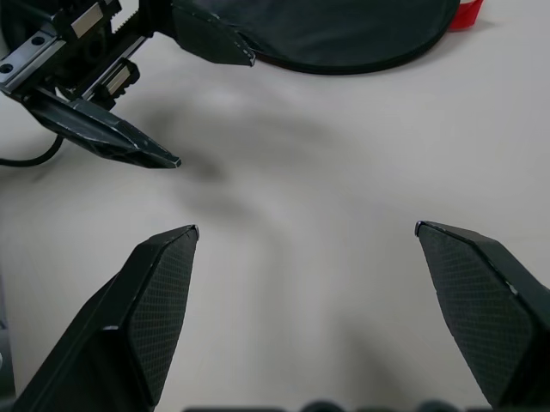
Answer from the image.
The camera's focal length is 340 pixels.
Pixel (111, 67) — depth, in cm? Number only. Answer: 18
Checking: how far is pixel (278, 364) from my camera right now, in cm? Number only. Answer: 15
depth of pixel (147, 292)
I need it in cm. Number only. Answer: 7
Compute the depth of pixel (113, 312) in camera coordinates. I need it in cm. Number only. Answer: 6
